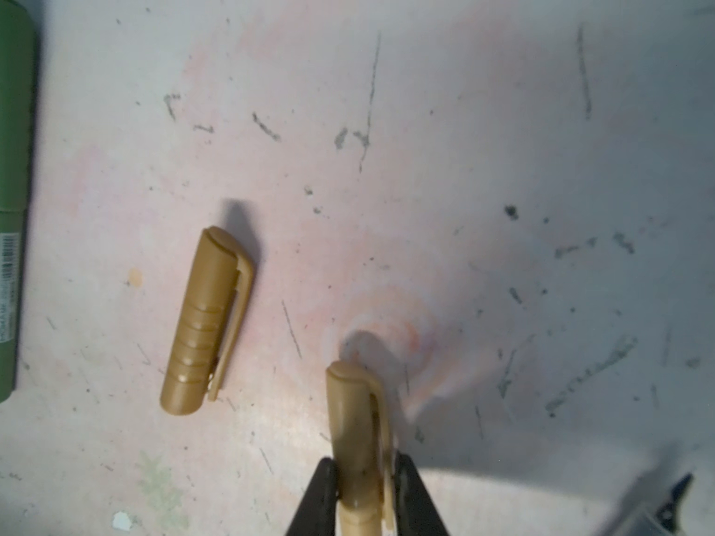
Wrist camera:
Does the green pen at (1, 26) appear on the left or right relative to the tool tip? The answer is left.
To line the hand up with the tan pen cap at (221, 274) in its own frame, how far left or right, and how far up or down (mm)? Move 39 mm to the left and 51 mm up.
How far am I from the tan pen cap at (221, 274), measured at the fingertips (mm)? Around 68 mm, I'd say.
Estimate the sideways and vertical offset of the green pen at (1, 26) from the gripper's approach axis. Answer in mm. In the gripper's frame, pointing the fingers straight at the green pen at (1, 26) calls for a shift of 101 mm to the left and 111 mm up.
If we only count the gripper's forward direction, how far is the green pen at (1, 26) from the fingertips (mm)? Approximately 52 mm.
